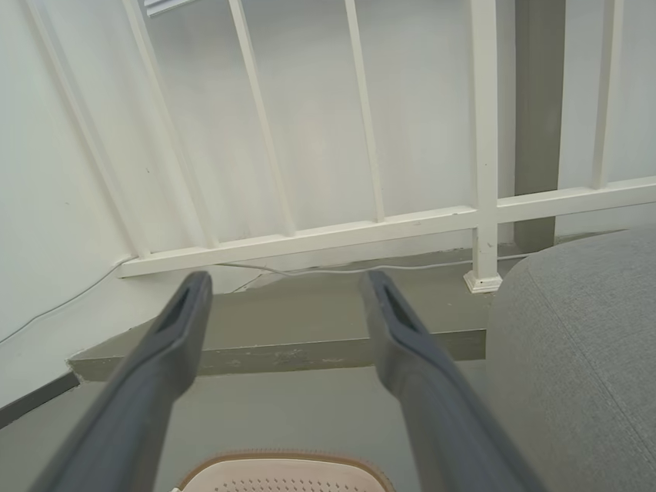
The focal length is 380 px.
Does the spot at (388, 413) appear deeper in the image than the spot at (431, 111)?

no

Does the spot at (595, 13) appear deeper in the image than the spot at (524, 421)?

yes

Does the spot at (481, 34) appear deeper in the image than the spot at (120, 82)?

no

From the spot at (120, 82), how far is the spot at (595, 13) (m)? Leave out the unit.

1.014

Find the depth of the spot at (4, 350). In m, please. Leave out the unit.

0.783

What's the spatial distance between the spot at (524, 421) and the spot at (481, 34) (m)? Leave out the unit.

0.606

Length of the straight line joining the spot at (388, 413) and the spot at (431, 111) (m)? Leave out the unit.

0.703

